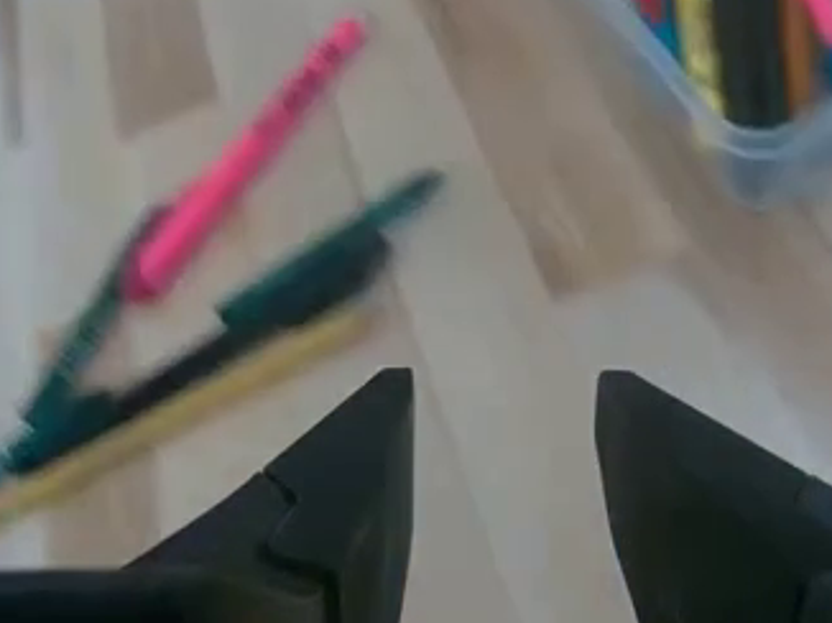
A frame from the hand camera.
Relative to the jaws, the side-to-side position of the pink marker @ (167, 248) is 10.6 centimeters to the left.
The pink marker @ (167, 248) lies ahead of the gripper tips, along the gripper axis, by 18.7 centimeters.
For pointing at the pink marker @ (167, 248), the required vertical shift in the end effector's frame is down.
